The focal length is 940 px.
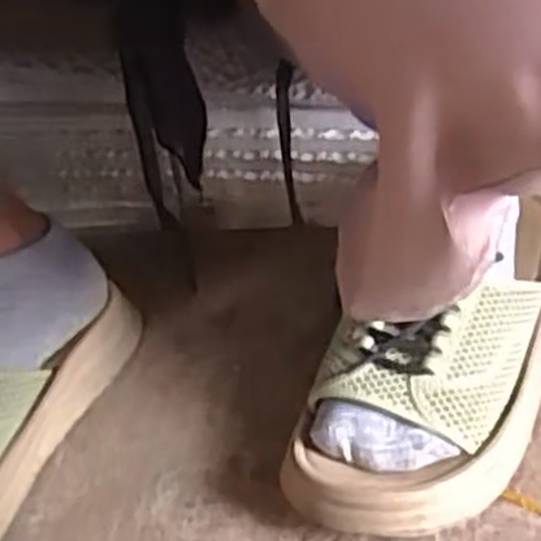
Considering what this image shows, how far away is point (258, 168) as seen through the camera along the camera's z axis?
22.85 inches

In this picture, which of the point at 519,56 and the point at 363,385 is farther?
the point at 363,385

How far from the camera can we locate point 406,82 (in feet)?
0.677

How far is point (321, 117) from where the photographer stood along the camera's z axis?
56.0 centimetres

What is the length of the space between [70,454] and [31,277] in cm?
9.9

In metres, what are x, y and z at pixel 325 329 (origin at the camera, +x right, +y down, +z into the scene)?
(0.032, 0.035, 0.548)

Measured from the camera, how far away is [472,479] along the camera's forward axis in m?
0.430

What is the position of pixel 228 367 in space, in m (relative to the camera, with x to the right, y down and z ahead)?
(-0.024, 0.055, 0.532)

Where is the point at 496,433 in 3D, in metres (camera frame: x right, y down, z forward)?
(0.109, 0.078, 0.443)

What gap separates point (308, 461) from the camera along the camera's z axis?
43.5 cm

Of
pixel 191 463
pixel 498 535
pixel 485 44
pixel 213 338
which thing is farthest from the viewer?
pixel 213 338

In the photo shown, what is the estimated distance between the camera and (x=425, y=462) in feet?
1.417

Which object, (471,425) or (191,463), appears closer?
(471,425)

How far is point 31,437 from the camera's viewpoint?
488 mm

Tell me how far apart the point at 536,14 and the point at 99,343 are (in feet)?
1.259

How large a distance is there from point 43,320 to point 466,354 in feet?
0.694

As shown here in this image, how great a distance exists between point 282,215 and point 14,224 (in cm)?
19.3

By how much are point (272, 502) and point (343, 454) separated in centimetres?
5.4

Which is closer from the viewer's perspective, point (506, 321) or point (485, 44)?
point (485, 44)

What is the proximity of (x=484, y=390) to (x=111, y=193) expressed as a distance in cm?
27.7

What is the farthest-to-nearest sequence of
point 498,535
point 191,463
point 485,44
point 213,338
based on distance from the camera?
point 213,338, point 191,463, point 498,535, point 485,44

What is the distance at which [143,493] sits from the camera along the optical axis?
1.570 ft

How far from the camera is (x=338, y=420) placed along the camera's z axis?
1.444 ft
